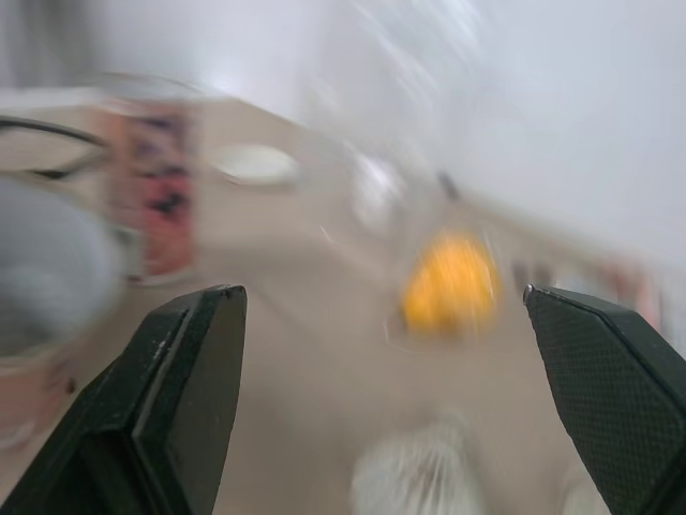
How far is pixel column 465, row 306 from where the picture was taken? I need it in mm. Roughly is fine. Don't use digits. Three hundred thirty-two millimetres.
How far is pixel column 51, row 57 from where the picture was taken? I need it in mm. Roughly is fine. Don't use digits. Eight hundred ninety-nine millimetres.
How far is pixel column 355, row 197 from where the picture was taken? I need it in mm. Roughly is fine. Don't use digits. Four hundred fifty-nine millimetres.
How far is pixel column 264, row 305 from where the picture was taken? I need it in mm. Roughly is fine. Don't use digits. Three hundred forty-four millimetres.
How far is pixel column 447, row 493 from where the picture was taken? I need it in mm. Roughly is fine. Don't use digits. Two hundred twenty-eight millimetres.
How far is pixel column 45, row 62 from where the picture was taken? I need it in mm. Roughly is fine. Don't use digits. Eight hundred ninety-five millimetres.
